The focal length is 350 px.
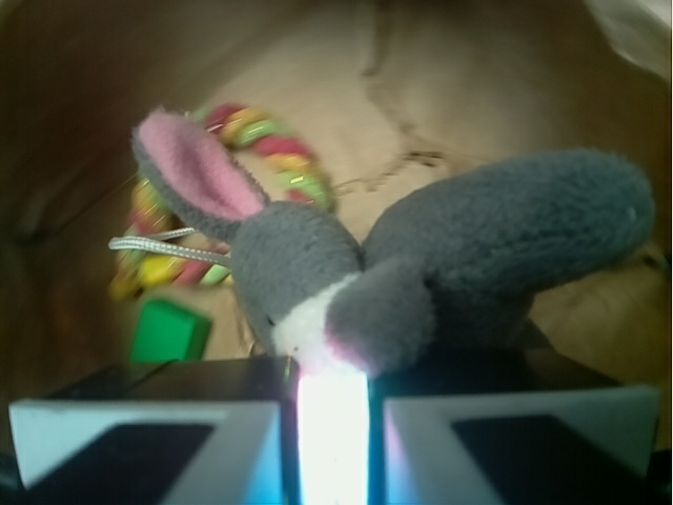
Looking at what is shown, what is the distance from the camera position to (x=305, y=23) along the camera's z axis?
15.2cm

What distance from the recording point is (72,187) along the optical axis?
6.67 inches

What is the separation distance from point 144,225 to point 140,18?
85 millimetres

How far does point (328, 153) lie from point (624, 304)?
13.0cm

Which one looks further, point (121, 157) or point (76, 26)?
point (121, 157)

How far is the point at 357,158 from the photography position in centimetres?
15.5

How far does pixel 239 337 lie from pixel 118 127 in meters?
0.116

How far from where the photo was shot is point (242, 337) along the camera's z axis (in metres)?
0.162

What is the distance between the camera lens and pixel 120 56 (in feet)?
0.459

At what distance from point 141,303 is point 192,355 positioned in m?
0.040

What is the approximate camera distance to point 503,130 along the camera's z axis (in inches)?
5.46

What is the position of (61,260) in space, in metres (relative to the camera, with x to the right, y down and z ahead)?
(-0.140, 0.002, 0.180)

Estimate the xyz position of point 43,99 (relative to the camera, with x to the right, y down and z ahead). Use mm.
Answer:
(-115, -66, 133)

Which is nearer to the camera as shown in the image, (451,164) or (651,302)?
(651,302)

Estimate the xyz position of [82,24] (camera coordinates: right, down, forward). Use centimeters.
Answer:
(-9.2, -9.1, 12.3)

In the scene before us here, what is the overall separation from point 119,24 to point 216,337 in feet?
0.458

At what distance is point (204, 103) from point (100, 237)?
0.291 feet

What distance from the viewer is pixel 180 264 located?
143 millimetres

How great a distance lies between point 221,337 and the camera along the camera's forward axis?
0.538ft

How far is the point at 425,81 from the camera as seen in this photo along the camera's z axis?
144 mm
